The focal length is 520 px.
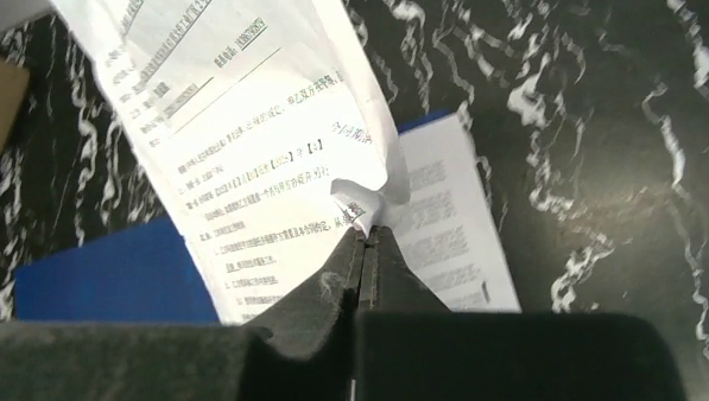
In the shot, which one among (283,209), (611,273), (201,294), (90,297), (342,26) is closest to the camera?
(342,26)

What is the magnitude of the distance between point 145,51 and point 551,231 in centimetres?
30.0

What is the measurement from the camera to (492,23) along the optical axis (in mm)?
415

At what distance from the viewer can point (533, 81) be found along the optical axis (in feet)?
1.293

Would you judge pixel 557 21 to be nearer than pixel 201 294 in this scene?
Yes

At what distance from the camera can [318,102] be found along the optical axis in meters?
0.147

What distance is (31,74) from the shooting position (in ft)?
2.153

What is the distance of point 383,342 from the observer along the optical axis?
0.035 metres

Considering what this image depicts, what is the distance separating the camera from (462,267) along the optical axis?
1.293 ft

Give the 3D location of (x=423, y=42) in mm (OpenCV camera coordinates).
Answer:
(60, -138, 439)

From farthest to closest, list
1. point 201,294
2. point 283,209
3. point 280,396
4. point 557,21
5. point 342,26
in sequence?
point 201,294, point 557,21, point 283,209, point 342,26, point 280,396

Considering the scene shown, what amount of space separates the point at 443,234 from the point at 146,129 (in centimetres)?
25.3

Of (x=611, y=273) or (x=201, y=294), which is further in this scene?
(x=201, y=294)

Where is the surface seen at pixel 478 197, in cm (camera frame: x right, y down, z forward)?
(9.7, -0.2, 39.7)

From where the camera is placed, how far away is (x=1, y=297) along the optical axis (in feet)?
2.031

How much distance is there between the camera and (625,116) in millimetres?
362

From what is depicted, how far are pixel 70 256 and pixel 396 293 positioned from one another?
57.8 centimetres

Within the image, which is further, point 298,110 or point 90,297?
point 90,297

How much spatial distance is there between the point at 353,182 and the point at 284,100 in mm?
33

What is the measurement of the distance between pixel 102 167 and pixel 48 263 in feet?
0.400

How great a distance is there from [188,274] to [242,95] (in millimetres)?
380

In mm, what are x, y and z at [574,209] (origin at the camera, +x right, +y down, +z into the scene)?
(163, 7, 369)

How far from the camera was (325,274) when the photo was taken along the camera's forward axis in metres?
0.104
